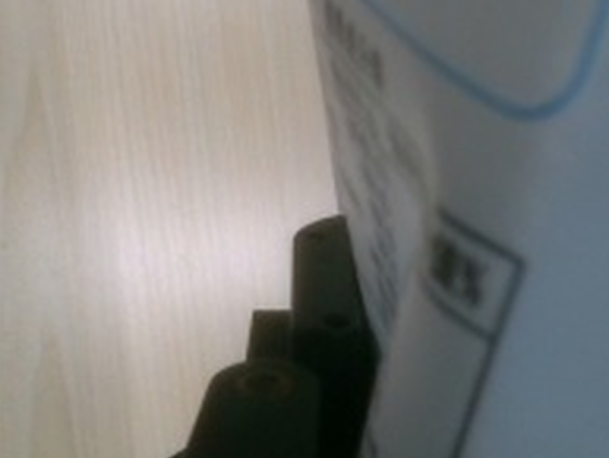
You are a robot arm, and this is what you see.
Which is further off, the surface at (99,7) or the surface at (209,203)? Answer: The surface at (209,203)
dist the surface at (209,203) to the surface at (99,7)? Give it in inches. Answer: 4 in
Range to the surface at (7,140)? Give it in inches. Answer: 8 in
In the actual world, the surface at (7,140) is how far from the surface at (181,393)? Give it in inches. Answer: 5 in
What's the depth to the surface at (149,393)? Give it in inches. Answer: 10 in
